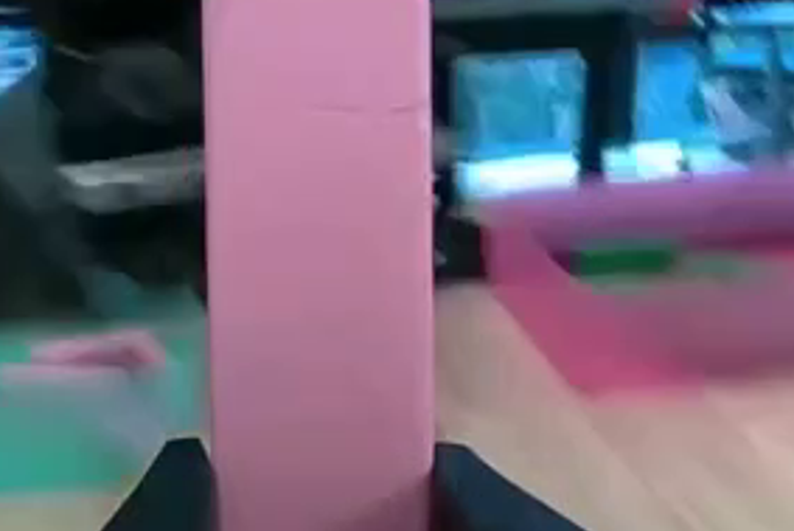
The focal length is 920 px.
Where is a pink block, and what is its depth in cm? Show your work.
Position in the image: (315, 1)
Opposite edges: (212, 284), (431, 282)
Size in pixels = sqrt((431 - 212)^2 + (284 - 282)^2) = 219 px
Physical size: about 2.4 cm
Depth = focal length * physical size / size in pixels = 920 * 2.4 / 219 = 10.1 cm
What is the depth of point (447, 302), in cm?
63.2
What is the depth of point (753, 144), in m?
3.353
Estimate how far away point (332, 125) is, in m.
0.102
